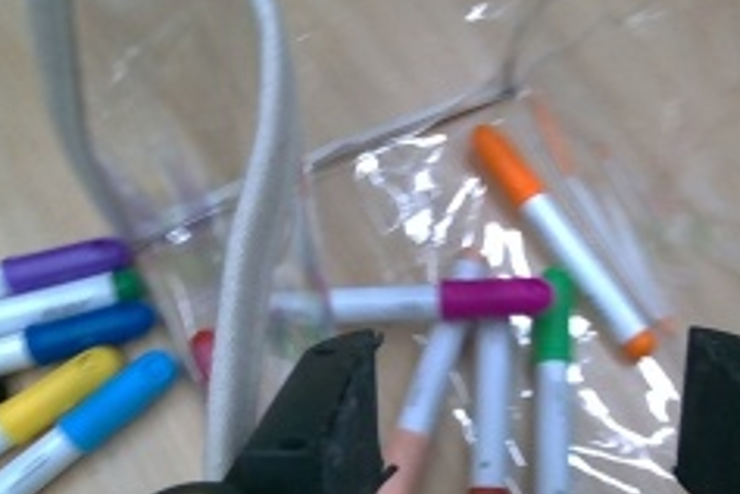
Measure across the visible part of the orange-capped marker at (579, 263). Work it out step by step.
Actual size ≈ 13.2 cm
Edges: (479, 130), (648, 354)
Size in the image = √((648 − 479)² + (354 − 130)²) = 281 px
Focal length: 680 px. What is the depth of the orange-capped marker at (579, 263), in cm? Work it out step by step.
Distance from the camera = focal length × actual size ÷ size in the image = 680 × 13.2 ÷ 281 = 31.9 cm
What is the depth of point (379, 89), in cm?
34.3
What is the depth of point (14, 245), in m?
0.29
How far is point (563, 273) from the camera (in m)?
0.31
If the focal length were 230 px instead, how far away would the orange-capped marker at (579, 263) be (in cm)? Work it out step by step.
Distance from the camera = focal length × actual size ÷ size in the image = 230 × 13.2 ÷ 281 = 10.8 cm
